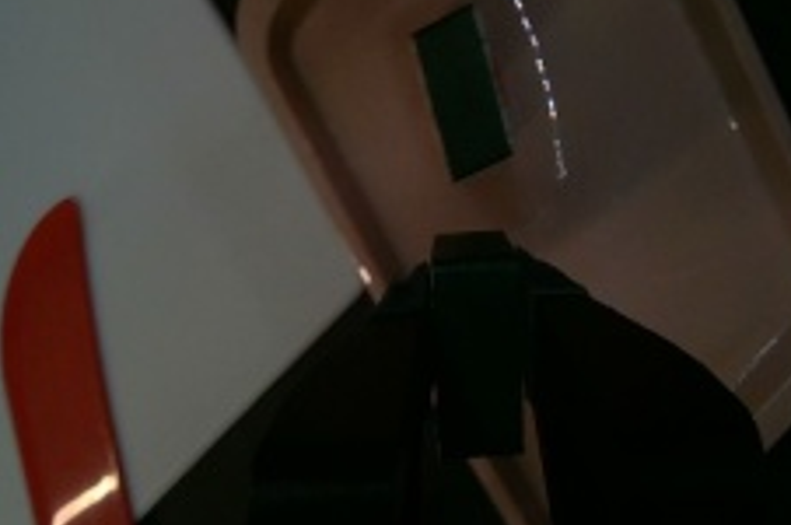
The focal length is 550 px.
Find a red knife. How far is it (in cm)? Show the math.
Position in the image: (78, 442)
Edge pixels: (23, 452), (113, 435)
Size in the image = sqrt((113 - 23)^2 + (452 - 435)^2) = 92 px
Real size: about 3.6 cm
Depth = focal length * real size / size in the image = 550 * 3.6 / 92 = 21.5 cm
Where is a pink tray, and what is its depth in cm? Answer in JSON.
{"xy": [694, 162], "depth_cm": 20.1}
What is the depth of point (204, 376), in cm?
20.9
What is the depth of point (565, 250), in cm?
20.5
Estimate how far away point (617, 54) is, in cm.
19.7
